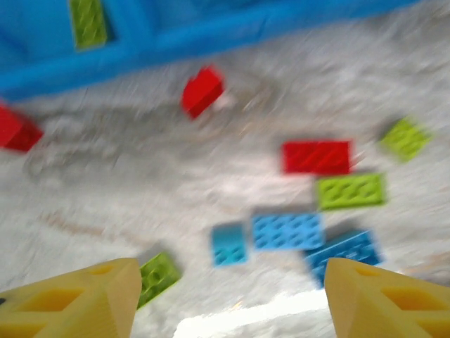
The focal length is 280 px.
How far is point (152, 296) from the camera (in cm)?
25.5
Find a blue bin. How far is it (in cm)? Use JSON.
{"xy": [153, 32], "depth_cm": 23.9}
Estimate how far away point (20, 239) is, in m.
0.286
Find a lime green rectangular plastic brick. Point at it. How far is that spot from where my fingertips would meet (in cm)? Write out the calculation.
Where the fingertips would meet: pixel (232, 273), depth ~ 9.3 cm
Lime green rectangular plastic brick: pixel (364, 189), depth ~ 26.3 cm
Ahead = object depth - fingertip depth = 26.3 - 9.3 = 17.0 cm
Right of the fingertips ~ 12.9 cm
Down from the fingertips ~ -1.6 cm
Straight-line distance = sqrt(ahead**2 + right**2 + down**2) = sqrt(17.0**2 + 12.9**2 + (-1.6)**2) = 21.4 cm
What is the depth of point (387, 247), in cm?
26.8
